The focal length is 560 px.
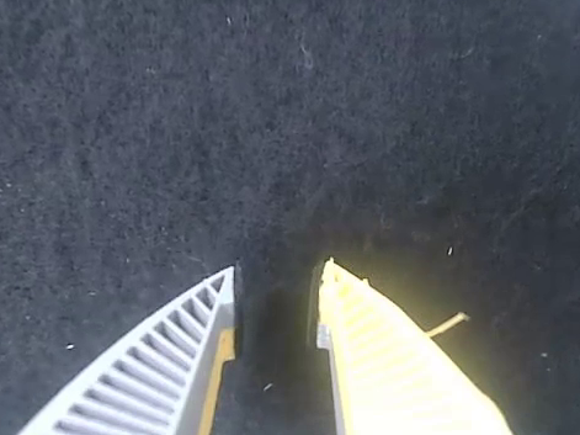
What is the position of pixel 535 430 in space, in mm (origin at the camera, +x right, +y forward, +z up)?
(55, 126, -48)

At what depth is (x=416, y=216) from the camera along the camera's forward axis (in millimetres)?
130

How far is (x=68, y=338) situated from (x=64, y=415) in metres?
0.05

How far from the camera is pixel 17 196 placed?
5.25 inches

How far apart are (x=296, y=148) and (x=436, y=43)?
0.137 feet

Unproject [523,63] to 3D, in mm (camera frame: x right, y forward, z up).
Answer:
(55, 131, 36)

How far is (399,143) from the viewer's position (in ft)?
0.43

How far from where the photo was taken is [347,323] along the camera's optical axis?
0.341 feet

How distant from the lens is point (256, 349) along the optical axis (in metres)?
0.13

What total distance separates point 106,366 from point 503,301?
0.284 ft

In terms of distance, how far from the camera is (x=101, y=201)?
0.13 metres

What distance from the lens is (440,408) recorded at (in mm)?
84

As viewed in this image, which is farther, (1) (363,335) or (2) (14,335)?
(2) (14,335)

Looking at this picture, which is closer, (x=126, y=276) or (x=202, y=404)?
(x=202, y=404)

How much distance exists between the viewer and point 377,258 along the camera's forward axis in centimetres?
13.0

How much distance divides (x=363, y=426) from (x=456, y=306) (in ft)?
0.18

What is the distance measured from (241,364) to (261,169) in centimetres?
4.5

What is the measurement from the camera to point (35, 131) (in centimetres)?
13.4

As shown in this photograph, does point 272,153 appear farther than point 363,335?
Yes

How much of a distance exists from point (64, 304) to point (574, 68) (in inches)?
5.16

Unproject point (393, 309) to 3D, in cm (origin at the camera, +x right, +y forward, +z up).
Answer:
(2.0, 10.6, -1.7)
